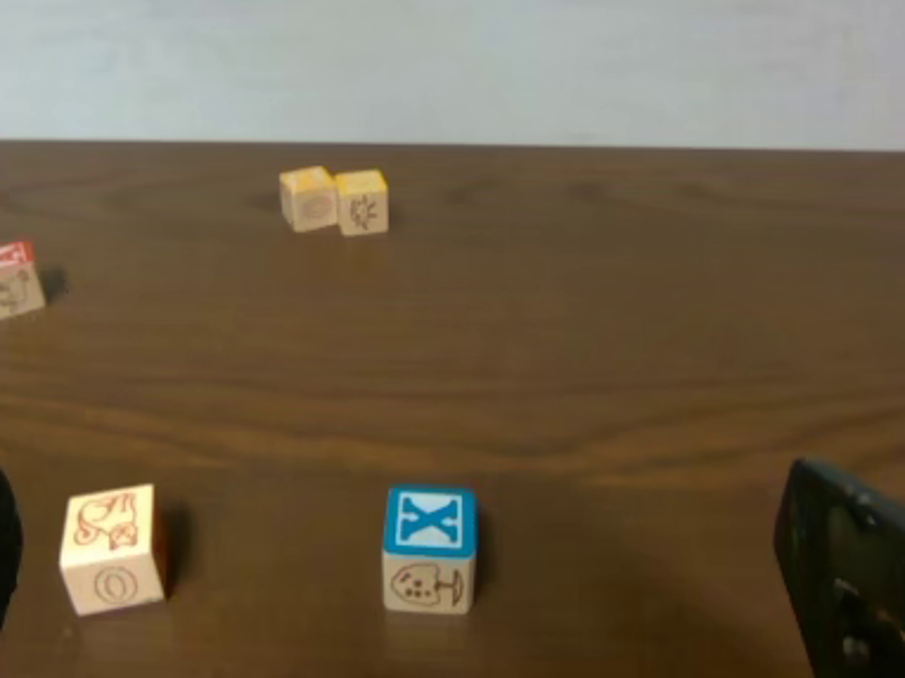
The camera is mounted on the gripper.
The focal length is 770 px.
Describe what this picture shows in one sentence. Several small toy blocks with printed letters and drawings are spread out in front of a pale background, with dark gripper parts at the lower left and right edges.
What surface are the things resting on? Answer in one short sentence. They are on a dark brown surface with a wood grain.
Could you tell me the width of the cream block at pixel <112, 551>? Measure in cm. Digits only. 3.1
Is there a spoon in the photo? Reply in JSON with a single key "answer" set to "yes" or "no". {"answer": "no"}
